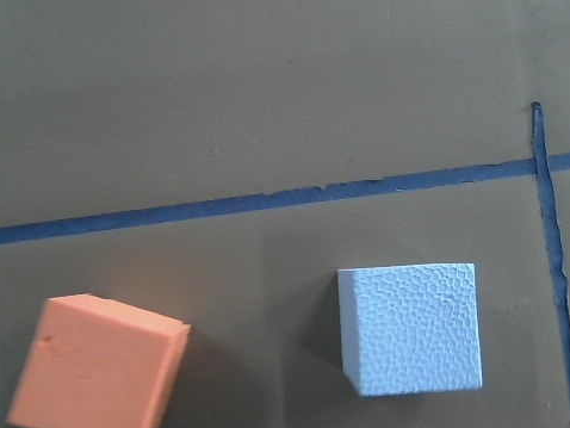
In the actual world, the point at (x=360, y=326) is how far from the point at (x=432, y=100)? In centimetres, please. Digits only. 15.2
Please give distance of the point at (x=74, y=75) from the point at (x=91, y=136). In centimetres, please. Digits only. 3.8
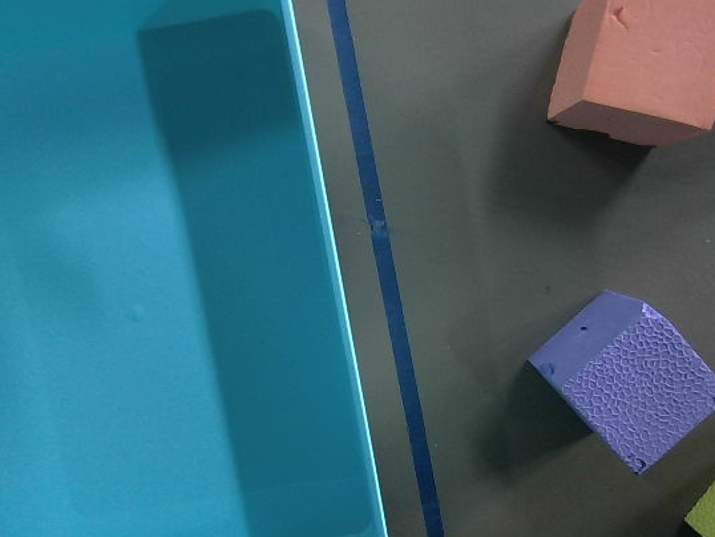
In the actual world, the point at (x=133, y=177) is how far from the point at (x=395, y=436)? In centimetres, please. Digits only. 20.7
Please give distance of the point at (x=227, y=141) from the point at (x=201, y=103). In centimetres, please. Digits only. 2.5
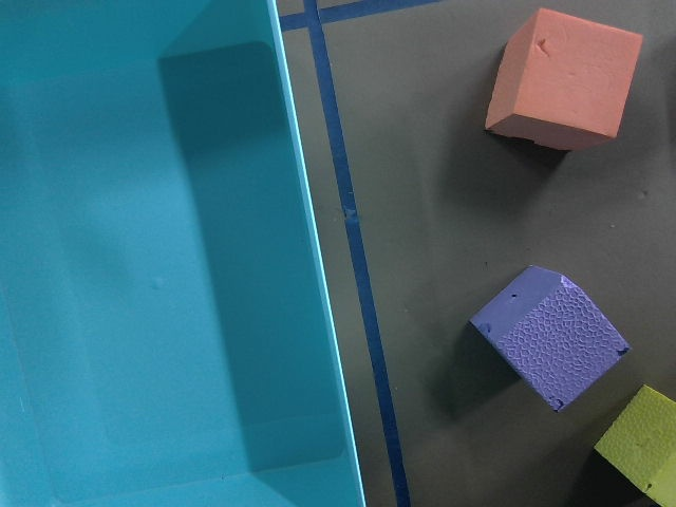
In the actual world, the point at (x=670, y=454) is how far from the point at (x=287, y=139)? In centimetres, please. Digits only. 32.3
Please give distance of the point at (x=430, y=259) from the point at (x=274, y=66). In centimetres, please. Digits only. 17.1
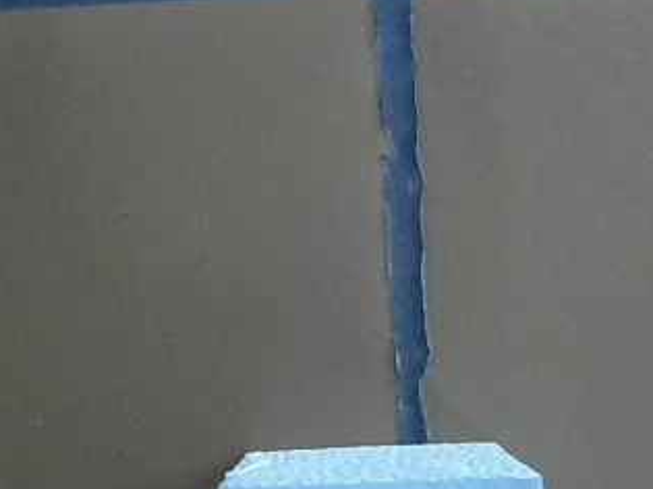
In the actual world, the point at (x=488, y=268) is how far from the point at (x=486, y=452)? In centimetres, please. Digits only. 4.6
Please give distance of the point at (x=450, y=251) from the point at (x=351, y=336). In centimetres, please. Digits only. 3.2
